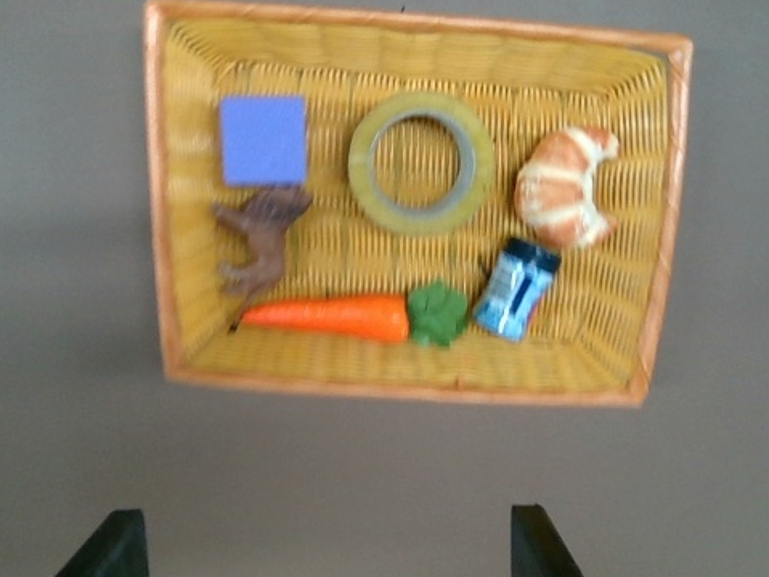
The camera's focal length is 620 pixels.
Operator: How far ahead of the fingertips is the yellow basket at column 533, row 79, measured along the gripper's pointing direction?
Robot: Approx. 35.0 centimeters
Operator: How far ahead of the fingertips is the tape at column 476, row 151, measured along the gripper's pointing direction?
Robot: Approx. 33.4 centimeters
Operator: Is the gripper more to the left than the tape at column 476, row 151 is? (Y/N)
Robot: Y
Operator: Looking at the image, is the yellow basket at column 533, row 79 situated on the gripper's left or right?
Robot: Right
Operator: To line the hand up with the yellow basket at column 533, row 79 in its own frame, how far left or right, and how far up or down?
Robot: Right 14.3 centimeters, then up 18.7 centimeters
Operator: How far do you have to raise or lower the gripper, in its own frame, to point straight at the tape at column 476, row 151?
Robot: Up 12.9 centimeters
